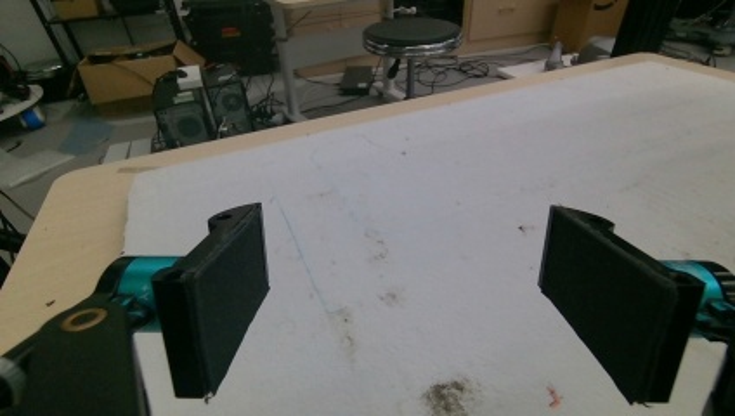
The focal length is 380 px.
1. Camera-wise, the spot at <559, 108> or the spot at <80, 363>, which is closer?
spot at <80, 363>
2. Does the spot at <141, 71> fall at a range of less than 210 inches from the camera? True or false?
true
3. At what distance from the camera does the spot at <66, 42> appear? Answer in inches.
100.3
4. What distance separates the spot at <422, 340> from the camera? Answer in inches.
9.1
5. Which of the spot at <578, 56> or the spot at <550, 136> is the shorter distance from the camera?
spot at <550, 136>
6. Not the pixel distance, the real one: how far is the spot at <66, 42> from the spot at <550, 136>? Answer in inches.
128.9
7. Give me the direct distance from the spot at <141, 71> to the spot at <80, 363>. Answer in inches.
100.8
